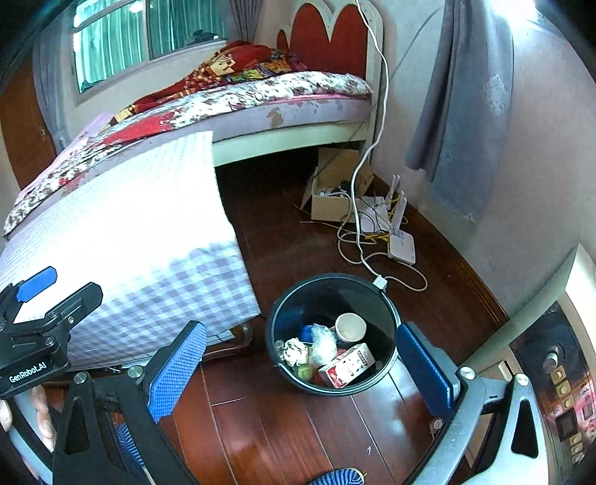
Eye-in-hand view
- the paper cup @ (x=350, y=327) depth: 19.2 inches.
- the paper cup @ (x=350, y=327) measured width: 2.8 inches.
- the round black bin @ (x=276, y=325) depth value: 15.8 inches.
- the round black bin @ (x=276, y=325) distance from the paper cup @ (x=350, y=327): 7.1 inches.
